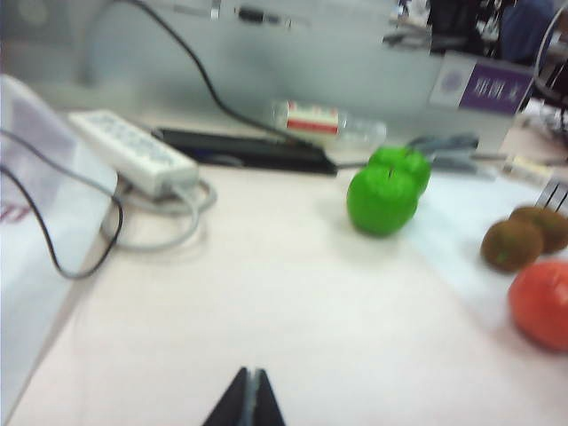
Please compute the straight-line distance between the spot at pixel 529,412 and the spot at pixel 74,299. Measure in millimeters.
348 mm
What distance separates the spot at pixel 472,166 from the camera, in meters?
0.687 m
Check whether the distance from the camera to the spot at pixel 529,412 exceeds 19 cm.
yes
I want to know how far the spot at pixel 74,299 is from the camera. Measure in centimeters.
30.7 cm
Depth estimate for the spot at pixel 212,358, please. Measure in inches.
11.3 in
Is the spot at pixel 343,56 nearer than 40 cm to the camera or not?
no
